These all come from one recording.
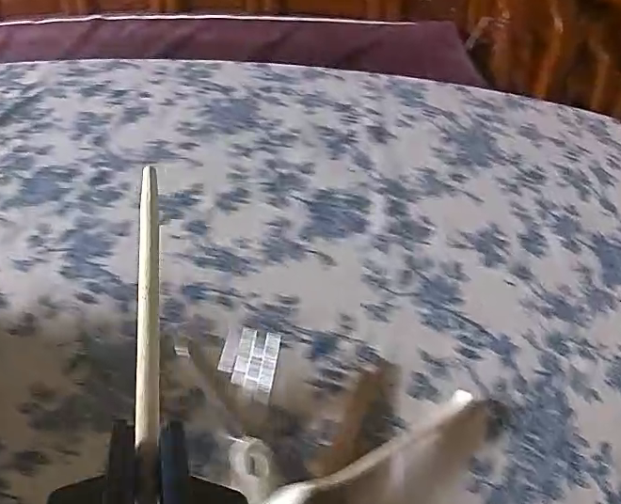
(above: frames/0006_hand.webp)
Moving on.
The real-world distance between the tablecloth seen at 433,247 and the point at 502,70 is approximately 66 centimeters.
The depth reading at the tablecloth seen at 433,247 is 40 centimeters.
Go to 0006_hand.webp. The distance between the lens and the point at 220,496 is 9 centimeters.
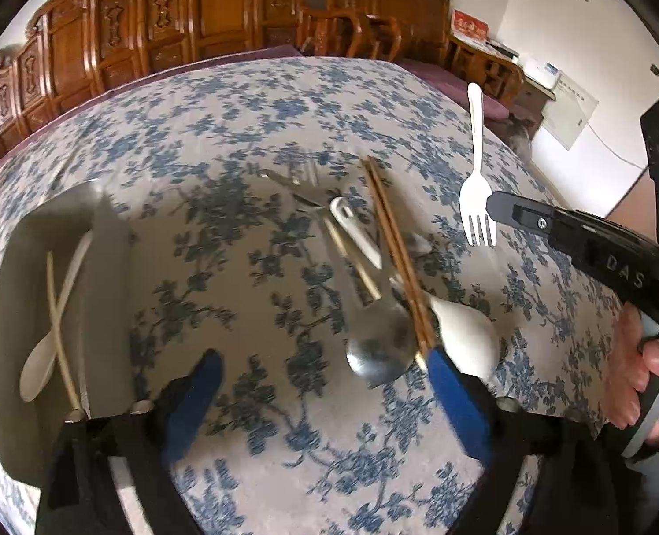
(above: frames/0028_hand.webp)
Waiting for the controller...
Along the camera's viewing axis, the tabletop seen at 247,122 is 28 centimeters out.
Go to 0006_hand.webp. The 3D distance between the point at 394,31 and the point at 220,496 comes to 115 centimeters.
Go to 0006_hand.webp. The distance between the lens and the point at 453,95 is 62 centimeters.
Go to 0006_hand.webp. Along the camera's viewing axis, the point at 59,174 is 44 centimeters out.
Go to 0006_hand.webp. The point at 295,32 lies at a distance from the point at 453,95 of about 55 centimeters.
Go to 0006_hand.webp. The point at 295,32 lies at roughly 108 centimeters from the camera.
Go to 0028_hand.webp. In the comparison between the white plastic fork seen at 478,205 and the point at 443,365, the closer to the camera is the point at 443,365.
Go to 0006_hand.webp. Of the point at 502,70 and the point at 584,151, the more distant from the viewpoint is the point at 502,70.
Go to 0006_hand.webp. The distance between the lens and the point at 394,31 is 111 centimeters.
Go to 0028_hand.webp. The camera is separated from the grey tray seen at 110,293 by 13 centimeters.
